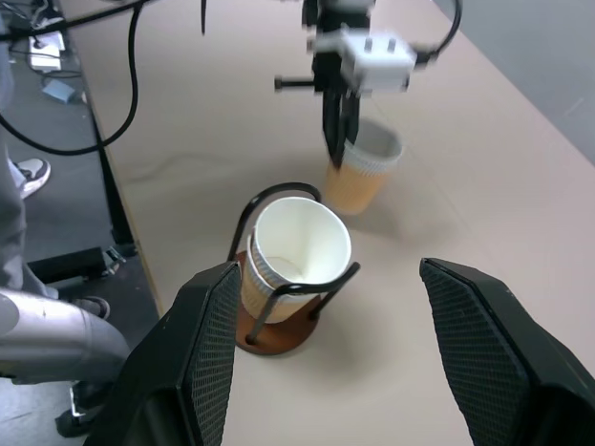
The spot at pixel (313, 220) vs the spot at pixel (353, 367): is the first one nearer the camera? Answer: yes
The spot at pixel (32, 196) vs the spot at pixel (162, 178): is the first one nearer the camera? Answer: no
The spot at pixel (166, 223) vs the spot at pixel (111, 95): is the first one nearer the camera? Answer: yes
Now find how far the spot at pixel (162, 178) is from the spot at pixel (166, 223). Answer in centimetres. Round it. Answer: 6
